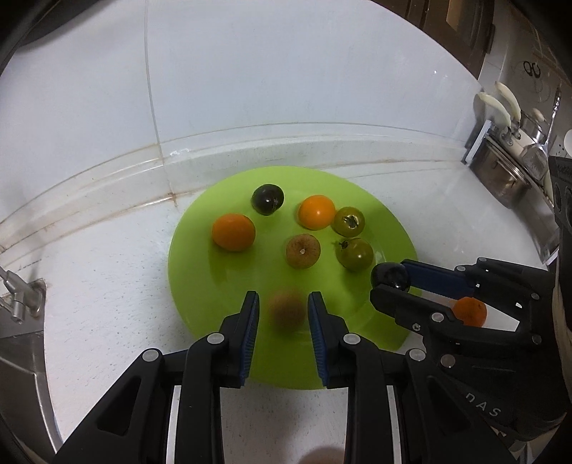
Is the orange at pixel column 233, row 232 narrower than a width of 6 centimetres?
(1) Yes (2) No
(1)
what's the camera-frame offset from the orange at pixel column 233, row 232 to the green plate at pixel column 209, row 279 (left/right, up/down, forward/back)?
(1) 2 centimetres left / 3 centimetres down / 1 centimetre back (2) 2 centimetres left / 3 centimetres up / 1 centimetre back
(1)
